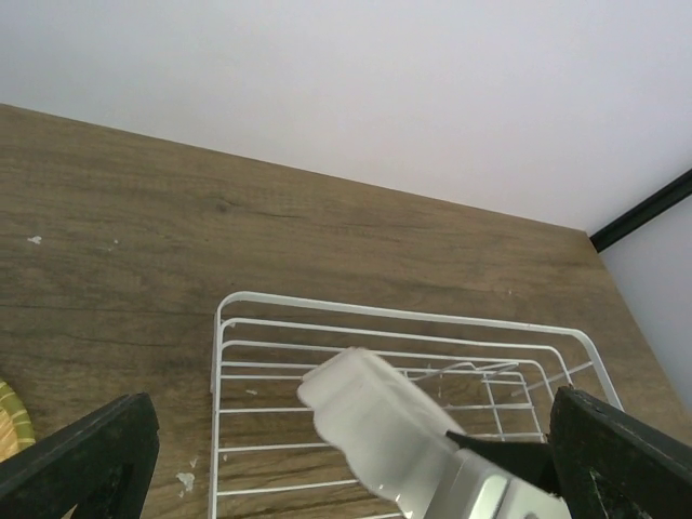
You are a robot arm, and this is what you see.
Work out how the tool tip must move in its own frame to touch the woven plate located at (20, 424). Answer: 223 millimeters to the left, then 145 millimeters down, then 138 millimeters forward
